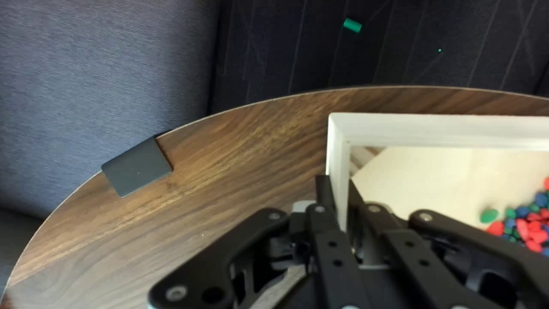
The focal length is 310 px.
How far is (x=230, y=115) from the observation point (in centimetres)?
21.2

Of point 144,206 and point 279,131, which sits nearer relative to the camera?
point 279,131

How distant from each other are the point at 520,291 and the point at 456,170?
3.86 inches

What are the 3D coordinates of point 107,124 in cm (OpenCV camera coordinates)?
(-49.6, -9.6, 92.2)

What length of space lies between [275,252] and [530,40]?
127.4 centimetres

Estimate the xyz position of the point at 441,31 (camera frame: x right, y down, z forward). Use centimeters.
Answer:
(55.3, -42.2, 106.1)

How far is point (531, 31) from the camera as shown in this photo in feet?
3.29

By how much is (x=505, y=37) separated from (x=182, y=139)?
119.9 cm

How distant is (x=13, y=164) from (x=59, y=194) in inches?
6.87

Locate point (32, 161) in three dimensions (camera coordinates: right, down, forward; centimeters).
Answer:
(-77.5, 1.5, 100.1)

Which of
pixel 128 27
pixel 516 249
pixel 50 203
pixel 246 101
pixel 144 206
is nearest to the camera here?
pixel 516 249

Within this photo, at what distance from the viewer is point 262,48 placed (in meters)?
1.20

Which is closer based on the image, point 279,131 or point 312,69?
point 279,131

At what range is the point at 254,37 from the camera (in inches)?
46.88

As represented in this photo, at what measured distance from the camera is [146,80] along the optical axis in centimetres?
88.3

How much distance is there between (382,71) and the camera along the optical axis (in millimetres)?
1139

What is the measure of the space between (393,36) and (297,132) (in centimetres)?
105.4

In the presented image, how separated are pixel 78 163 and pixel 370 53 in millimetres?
1040

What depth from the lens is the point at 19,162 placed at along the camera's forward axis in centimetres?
101.0

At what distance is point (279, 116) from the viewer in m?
0.20

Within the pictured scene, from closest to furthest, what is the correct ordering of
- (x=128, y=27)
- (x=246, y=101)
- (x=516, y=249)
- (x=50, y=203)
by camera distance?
(x=516, y=249) → (x=128, y=27) → (x=50, y=203) → (x=246, y=101)

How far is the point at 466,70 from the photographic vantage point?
3.544 feet
